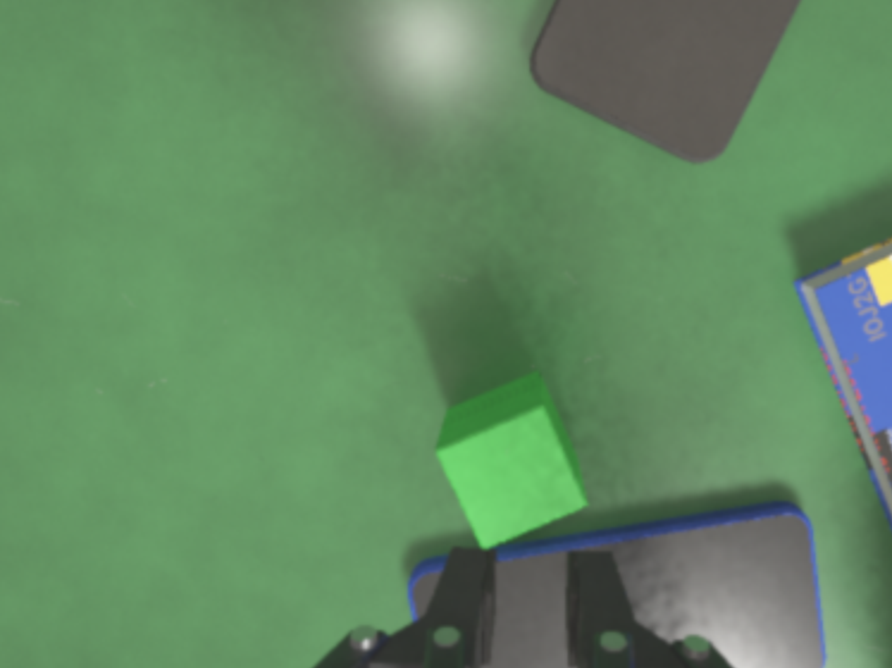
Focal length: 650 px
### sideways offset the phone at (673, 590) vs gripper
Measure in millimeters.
right 52

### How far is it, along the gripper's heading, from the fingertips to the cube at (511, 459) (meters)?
0.051

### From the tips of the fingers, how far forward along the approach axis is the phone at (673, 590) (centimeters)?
8.4

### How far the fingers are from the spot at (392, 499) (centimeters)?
10.5

